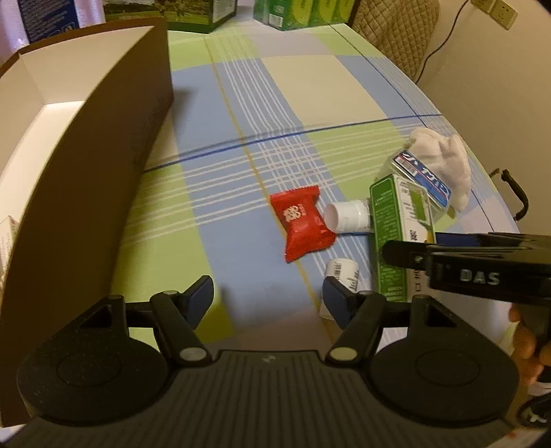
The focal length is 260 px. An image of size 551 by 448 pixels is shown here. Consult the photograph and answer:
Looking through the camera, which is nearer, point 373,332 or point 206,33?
point 373,332

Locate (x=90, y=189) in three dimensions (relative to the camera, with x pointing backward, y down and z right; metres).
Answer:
(-0.143, -0.020, -0.121)

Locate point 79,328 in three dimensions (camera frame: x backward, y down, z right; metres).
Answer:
(-0.062, 0.036, -0.063)

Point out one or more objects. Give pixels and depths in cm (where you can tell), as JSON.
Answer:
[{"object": "red packet", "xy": [301, 226], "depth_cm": 20.8}, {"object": "quilted chair", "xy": [395, 24], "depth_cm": 56.4}, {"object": "large brown cardboard box", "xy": [86, 172], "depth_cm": 13.5}, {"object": "carton", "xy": [395, 233], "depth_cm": 18.4}, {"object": "smaller white bottle", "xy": [341, 276]}]

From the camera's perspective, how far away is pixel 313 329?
0.19 m

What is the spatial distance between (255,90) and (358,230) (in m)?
0.23

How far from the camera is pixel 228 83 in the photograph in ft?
1.02

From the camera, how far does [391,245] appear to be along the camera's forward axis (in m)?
0.17

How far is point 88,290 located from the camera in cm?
14.7

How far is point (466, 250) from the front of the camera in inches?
4.41

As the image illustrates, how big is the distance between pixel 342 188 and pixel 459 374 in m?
0.23

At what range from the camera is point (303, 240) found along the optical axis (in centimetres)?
20.7

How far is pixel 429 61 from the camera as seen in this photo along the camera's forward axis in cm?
70.2

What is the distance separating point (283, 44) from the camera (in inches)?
15.17

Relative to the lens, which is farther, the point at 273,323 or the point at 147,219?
the point at 147,219

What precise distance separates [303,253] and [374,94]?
0.30 metres

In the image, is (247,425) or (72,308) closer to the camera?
(247,425)

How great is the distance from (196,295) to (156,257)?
10.5 centimetres
